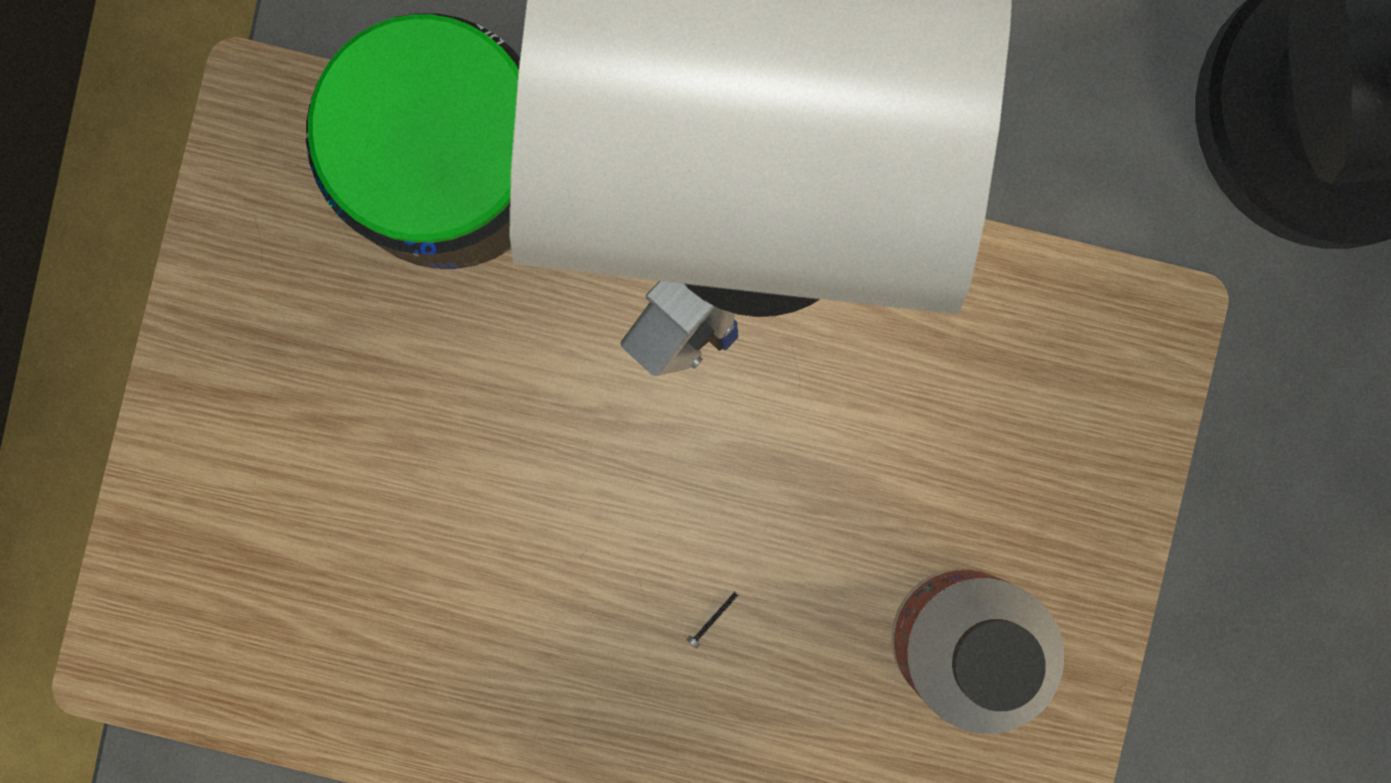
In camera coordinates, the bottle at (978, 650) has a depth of 88.2 centimeters.
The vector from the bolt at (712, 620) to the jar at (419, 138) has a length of 22.3 centimeters.
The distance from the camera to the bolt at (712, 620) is 101.0 centimeters.
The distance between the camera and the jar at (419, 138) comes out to 91.2 centimeters.
